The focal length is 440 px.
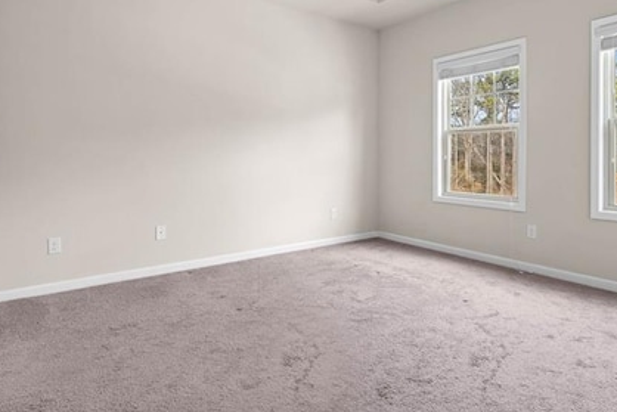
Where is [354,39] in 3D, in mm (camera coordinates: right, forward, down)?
(566, 5184, -2040)

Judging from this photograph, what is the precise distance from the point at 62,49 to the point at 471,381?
3.55m

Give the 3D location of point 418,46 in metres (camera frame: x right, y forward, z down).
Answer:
(1.26, 4.90, -1.84)

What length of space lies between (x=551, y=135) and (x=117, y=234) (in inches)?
150

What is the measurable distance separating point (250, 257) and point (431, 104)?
2609 mm

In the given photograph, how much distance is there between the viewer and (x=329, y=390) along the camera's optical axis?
6.75ft

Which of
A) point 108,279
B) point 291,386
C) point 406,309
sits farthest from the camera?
point 108,279

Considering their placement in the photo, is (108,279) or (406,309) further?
(108,279)

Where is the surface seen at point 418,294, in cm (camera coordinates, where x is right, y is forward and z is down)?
(84, 341, 67)

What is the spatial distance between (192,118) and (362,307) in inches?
89.7

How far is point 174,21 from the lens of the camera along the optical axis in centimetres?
383

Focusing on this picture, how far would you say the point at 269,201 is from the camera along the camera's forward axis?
4.62 m

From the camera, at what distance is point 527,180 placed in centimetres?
401

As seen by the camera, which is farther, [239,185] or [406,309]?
[239,185]

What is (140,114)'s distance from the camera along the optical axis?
3711mm

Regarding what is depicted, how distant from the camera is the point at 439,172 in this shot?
4856 mm

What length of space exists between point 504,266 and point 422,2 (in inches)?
110

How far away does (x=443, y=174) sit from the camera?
16.0 ft

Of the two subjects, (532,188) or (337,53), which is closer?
(532,188)

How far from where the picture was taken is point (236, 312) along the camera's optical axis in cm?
304

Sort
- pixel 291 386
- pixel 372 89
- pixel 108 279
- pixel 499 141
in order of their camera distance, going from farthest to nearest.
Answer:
1. pixel 372 89
2. pixel 499 141
3. pixel 108 279
4. pixel 291 386

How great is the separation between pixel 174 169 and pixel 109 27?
129 cm

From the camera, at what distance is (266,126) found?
14.9ft
